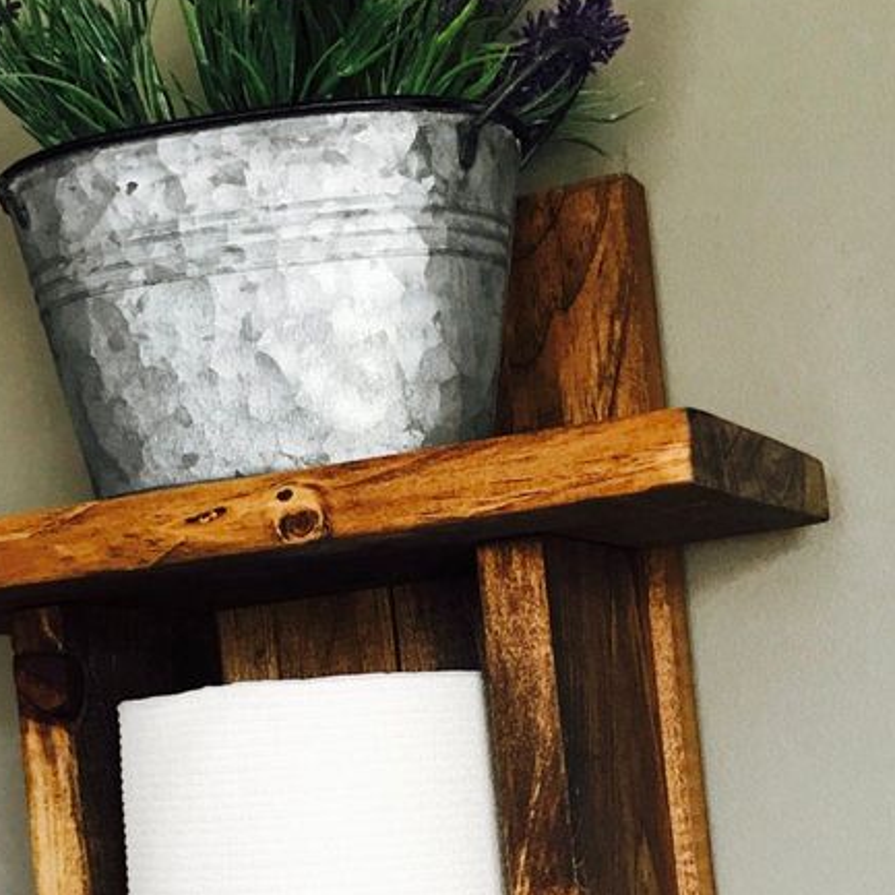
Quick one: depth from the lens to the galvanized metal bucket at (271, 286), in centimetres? I'd estimate 79 centimetres.
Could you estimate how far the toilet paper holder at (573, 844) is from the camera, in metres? It's roughly 0.80 metres from the lens.
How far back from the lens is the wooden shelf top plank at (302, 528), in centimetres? About 77 centimetres.
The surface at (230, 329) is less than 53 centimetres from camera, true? Nope
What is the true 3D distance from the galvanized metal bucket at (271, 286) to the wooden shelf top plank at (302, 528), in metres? I get 0.07 metres.
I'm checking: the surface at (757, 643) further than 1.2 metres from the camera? Nope
